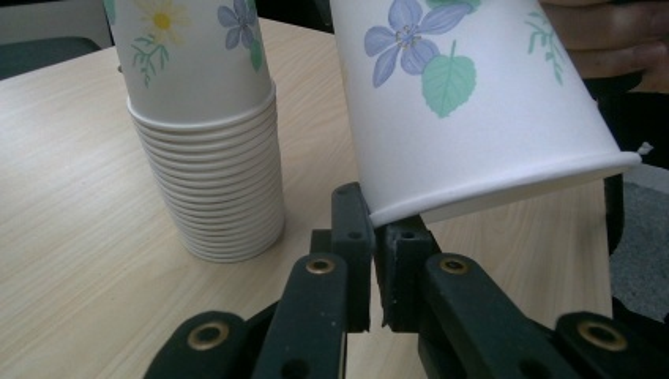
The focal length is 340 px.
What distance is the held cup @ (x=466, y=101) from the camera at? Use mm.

about 80mm

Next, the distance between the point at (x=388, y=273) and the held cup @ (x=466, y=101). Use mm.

about 44mm

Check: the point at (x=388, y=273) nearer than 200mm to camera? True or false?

true

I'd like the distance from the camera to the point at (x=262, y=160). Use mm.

about 186mm

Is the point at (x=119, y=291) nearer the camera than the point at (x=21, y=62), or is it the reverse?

the point at (x=119, y=291)

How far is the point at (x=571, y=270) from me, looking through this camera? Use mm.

about 227mm

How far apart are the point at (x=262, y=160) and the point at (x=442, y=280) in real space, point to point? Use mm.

about 138mm

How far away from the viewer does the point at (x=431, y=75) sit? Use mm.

about 84mm

